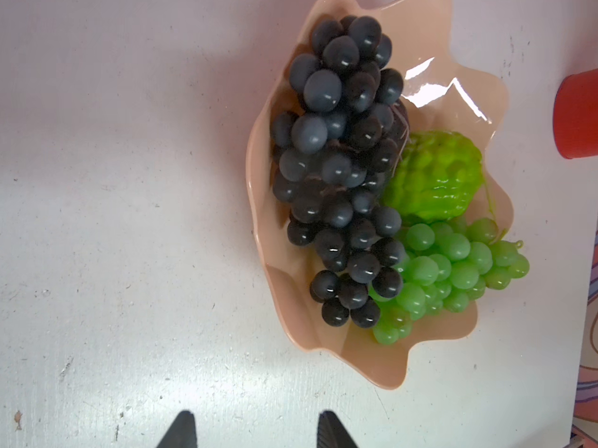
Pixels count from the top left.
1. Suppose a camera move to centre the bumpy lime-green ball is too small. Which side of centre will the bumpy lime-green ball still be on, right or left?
right
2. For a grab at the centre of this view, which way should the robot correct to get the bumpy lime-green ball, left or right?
right
